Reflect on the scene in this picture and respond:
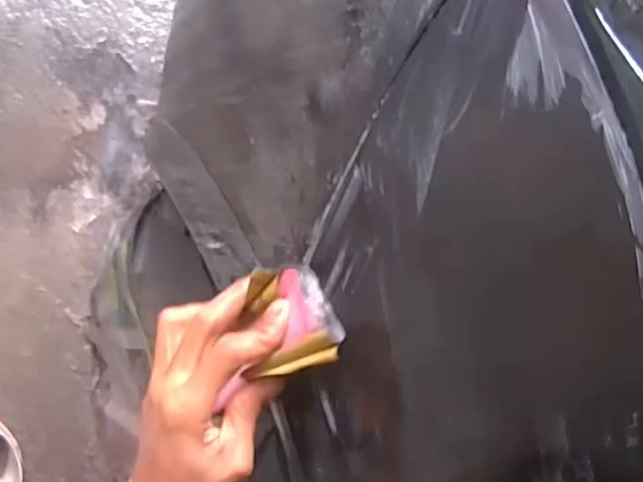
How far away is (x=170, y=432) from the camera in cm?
33.0

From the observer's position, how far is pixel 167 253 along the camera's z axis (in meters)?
0.672

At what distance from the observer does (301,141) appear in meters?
0.380

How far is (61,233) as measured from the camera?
107.5 centimetres

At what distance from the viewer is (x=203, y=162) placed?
1.627 feet

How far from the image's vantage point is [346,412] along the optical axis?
353 mm

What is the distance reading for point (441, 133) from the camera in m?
0.304
